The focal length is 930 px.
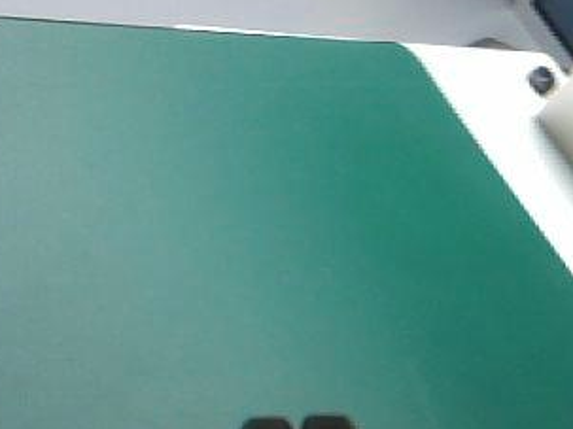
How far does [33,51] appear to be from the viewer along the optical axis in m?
0.58

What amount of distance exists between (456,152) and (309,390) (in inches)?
14.35

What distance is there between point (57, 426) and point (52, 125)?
195 millimetres

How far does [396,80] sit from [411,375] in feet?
1.12

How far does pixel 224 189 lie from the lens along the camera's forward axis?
1.967 ft

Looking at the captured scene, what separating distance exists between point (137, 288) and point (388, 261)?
0.713ft

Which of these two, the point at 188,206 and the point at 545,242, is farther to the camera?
the point at 545,242

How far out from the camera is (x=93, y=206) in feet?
1.71

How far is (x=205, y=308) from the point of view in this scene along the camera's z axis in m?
0.52

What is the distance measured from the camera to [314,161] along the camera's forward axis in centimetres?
68.3

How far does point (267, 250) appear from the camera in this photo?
1.921 ft

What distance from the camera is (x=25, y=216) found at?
488mm

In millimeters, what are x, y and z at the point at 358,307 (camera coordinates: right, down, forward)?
(47, 60, 603)

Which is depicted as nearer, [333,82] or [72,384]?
[72,384]

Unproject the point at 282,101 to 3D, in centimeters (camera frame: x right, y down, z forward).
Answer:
(-0.3, -8.6, 71.2)

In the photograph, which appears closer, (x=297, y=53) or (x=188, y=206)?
(x=188, y=206)

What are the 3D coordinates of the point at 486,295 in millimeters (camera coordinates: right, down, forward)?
(151, 61, 702)

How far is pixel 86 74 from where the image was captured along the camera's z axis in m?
0.59

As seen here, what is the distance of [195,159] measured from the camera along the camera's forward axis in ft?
1.97

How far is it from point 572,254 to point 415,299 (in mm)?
239

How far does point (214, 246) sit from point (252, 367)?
83 millimetres
